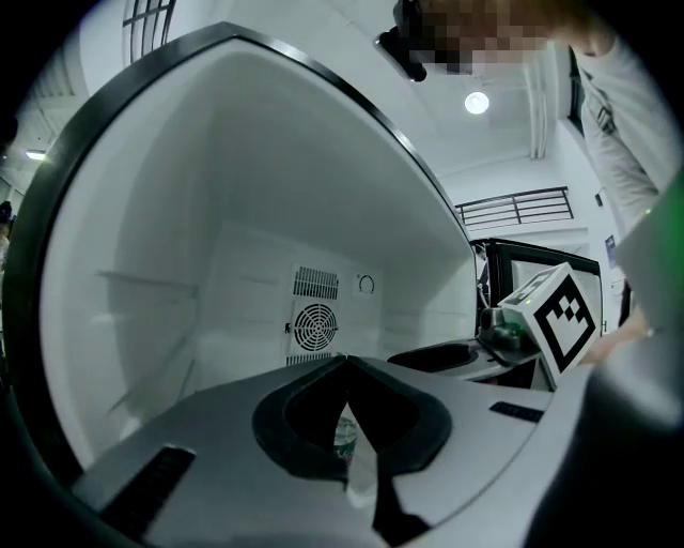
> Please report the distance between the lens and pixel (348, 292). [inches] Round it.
13 in
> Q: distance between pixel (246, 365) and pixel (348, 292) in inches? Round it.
8 in
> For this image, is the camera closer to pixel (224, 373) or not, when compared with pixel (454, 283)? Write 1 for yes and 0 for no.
1
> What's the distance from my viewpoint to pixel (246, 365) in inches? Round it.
7 in
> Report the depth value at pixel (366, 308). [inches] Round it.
14 in
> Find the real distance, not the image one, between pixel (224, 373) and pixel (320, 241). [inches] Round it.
9 in
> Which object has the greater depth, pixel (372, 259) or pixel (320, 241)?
Pixel (372, 259)
